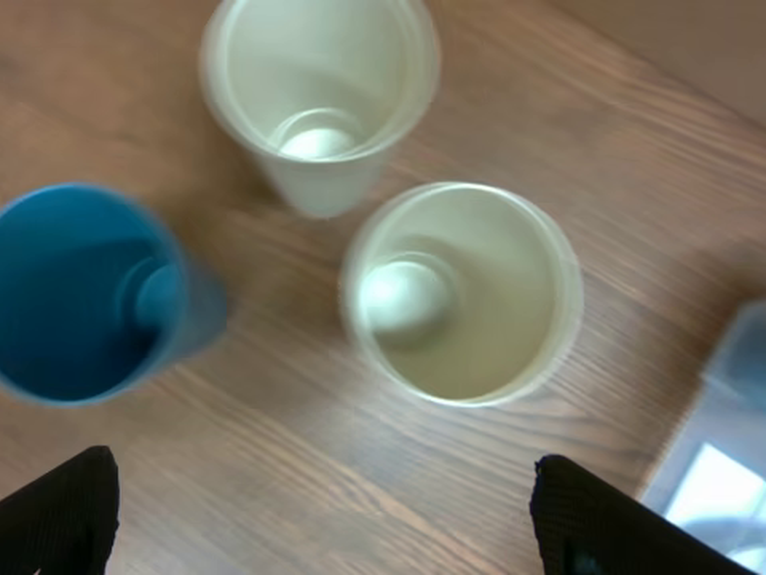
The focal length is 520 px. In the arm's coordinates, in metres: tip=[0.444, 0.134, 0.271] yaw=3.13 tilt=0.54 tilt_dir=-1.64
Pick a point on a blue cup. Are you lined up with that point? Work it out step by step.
Blue cup: at (93, 304)
Where the gripper would land: (315, 368)
Error right in the image ≈ -0.136 m
Error up in the image ≈ 0.041 m
Image right, in the arm's axes = (cos(yaw), sin(yaw)) = (cos(3.13), sin(3.13)) = (-1.000, 0.012)
Image up, in the arm's axes = (-sin(yaw), cos(yaw)) = (-0.012, -1.000)
Move = error right * image right + error up * image up = -0.136 * (-1.000, 0.012) + 0.041 * (-0.012, -1.000) = (0.136, -0.043) m
New position = tip + move = (0.444, 0.134) + (0.136, -0.043) = (0.580, 0.091) m
Length of the move = sqrt(0.136^2 + (-0.043)^2) = 0.143 m
Lined up (within 0.02 m)? 0.143 >= 0.02, so no
